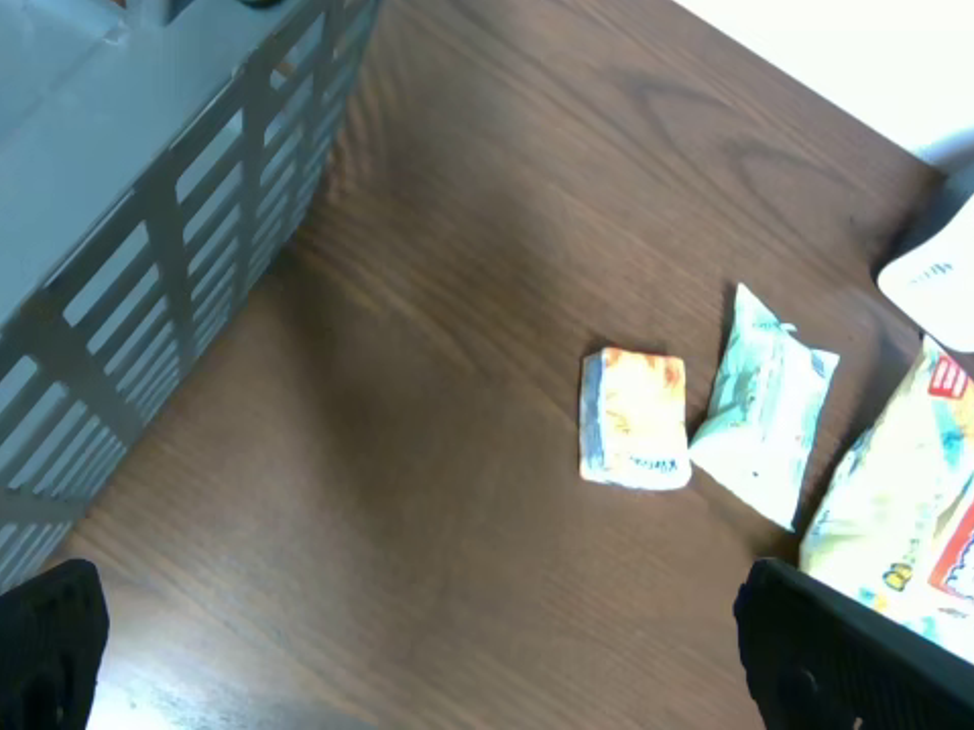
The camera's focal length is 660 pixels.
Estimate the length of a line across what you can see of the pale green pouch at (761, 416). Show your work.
True size ≈ 10.9 cm
Opposite edges: (738, 497), (789, 326)
Size in the image = sqrt((789 - 738)^2 + (497 - 326)^2) = 178 px
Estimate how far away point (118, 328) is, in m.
0.163
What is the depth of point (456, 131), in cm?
42.2
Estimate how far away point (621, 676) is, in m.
0.348
